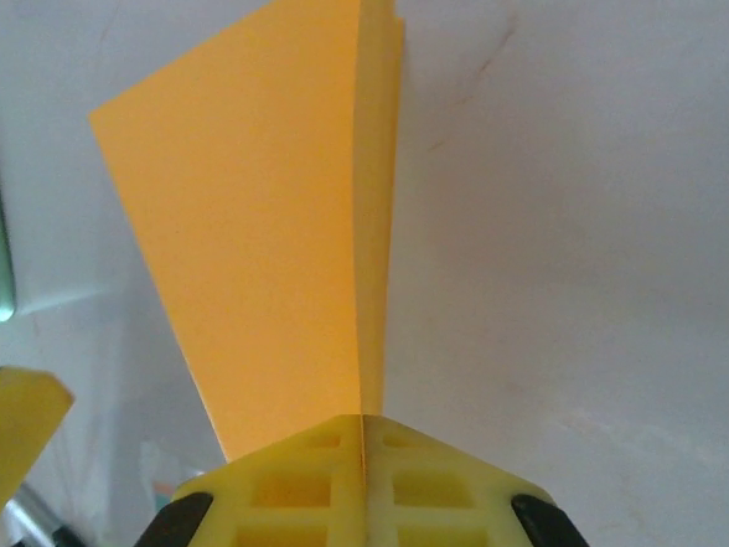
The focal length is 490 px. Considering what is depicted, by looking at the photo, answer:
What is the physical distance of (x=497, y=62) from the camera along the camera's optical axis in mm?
115

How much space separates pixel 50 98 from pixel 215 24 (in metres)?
0.15

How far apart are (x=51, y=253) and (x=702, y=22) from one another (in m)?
0.34

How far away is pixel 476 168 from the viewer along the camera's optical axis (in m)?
0.12

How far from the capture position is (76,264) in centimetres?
28.5

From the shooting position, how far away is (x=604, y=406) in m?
0.12

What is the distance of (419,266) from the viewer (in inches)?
5.62

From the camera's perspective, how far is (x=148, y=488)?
0.978 feet

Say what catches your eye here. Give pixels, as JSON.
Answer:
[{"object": "paper plane", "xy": [272, 241]}]

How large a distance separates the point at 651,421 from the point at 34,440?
0.678 ft

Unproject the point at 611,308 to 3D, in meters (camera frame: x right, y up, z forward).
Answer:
(0.058, -0.008, 0.114)

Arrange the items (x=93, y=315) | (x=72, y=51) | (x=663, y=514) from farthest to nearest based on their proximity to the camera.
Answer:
(x=93, y=315), (x=72, y=51), (x=663, y=514)

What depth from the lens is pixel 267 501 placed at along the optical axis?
0.233ft

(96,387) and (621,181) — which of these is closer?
(621,181)

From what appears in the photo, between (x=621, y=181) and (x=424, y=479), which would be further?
(x=621, y=181)

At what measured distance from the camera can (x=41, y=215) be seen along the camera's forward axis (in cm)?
29.9

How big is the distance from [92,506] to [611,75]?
0.44m

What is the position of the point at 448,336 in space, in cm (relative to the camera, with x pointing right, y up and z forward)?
(2.4, -1.8, 14.3)
